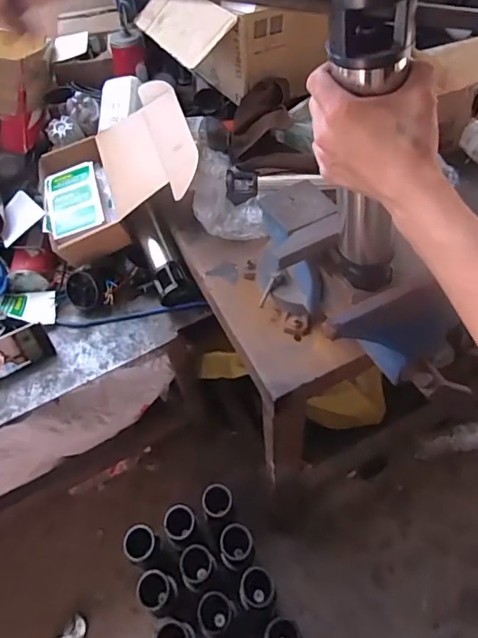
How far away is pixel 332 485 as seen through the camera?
1.28 metres

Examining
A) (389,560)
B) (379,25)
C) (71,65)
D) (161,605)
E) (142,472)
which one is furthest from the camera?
(142,472)

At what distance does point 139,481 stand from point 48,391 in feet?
1.95

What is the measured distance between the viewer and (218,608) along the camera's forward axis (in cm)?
94.2

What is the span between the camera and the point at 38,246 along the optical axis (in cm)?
89.4

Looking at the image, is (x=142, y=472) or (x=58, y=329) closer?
(x=58, y=329)

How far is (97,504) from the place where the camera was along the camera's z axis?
1.32 metres

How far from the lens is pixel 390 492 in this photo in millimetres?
1314

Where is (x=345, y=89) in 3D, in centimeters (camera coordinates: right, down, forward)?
(8.5, -18.7, 35.5)

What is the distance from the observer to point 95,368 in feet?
2.75

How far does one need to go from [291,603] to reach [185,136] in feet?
3.35

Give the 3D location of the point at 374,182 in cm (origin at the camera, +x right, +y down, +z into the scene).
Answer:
(10.6, -11.2, 36.6)

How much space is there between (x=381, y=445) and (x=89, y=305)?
0.83 meters

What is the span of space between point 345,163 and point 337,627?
1.10m

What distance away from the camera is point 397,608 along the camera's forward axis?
1157 mm

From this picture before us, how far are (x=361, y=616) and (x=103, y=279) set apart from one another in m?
0.92

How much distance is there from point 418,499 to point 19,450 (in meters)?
0.97

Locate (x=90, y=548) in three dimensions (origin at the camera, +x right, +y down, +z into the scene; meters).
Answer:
(-0.374, 0.544, 1.278)

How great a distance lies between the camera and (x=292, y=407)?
2.334 feet

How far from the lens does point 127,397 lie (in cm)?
117.8

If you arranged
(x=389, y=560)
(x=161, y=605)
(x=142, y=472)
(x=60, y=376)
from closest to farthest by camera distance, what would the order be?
(x=60, y=376) → (x=161, y=605) → (x=389, y=560) → (x=142, y=472)

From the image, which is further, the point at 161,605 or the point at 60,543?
the point at 60,543

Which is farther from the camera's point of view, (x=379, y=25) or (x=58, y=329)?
(x=58, y=329)
